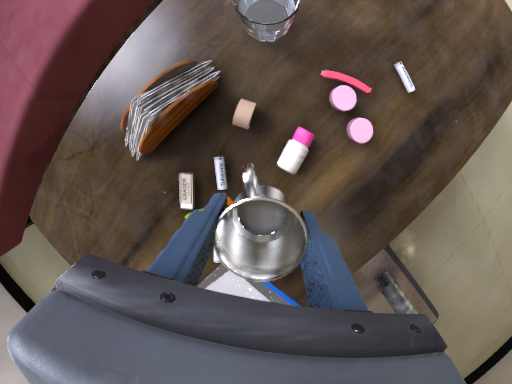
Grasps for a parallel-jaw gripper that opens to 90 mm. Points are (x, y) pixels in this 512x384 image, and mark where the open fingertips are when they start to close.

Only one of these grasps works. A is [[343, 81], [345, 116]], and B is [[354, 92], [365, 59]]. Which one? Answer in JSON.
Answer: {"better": "A", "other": "finger_hits_object"}

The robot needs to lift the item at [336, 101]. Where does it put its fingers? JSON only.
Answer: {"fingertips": [[323, 104], [357, 91]]}

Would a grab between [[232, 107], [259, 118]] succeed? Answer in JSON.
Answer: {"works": true}

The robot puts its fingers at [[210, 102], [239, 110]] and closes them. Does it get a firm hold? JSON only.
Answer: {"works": false, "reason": "finger_hits_object"}

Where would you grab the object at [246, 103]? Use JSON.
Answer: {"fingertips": [[230, 109], [260, 119]]}

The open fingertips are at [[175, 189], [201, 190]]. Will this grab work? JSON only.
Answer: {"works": true}

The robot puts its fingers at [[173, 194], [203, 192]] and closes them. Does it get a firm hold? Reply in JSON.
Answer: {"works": true}

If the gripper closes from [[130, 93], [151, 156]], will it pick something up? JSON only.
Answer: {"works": true}

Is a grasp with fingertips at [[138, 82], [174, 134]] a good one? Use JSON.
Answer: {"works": true}

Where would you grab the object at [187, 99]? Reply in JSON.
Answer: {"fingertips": [[134, 89], [179, 127]]}

